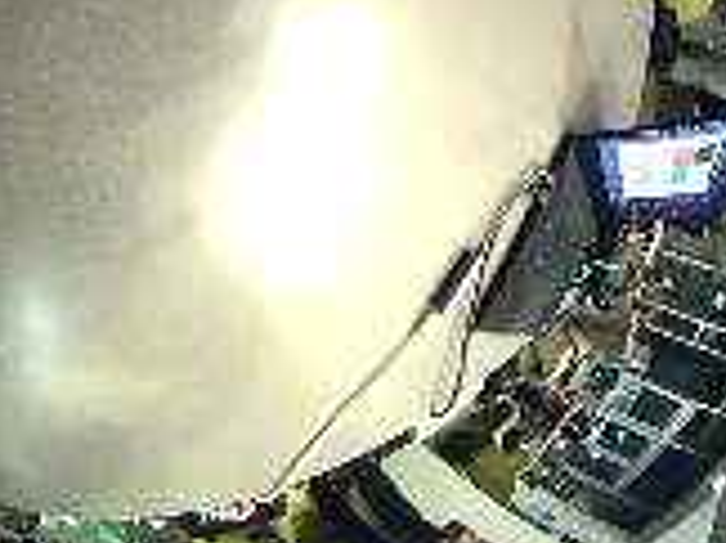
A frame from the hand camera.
- pixel (616, 163)-pixel (271, 15) closer to camera: pixel (271, 15)
- depth at pixel (432, 11) (centimeters): 14.9
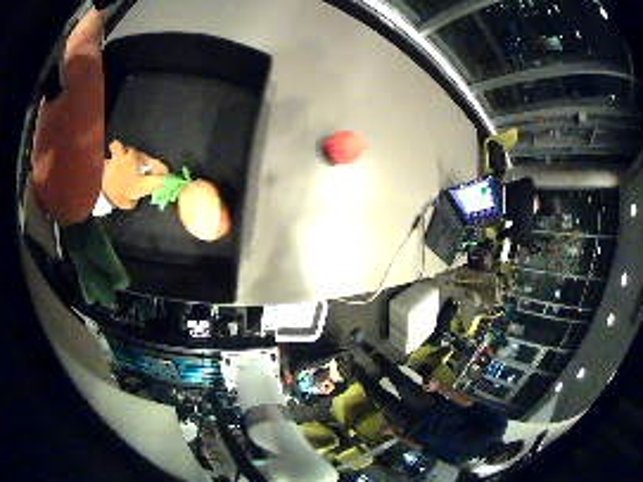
- pixel (250, 60)-pixel (307, 117) closer to camera: pixel (250, 60)
- depth at pixel (347, 321) (centimeters): 151.2
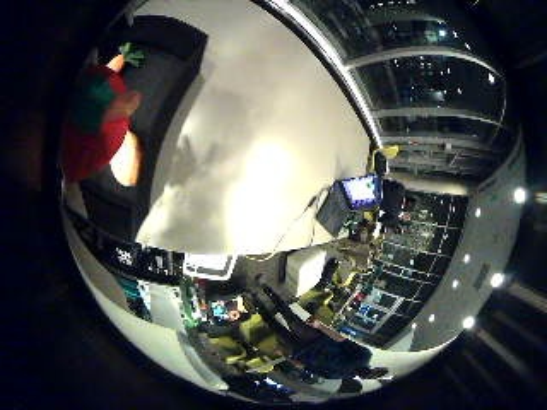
- pixel (329, 240)-pixel (282, 209) closer to camera: pixel (282, 209)
- depth at pixel (272, 263) (centimeters): 131.7
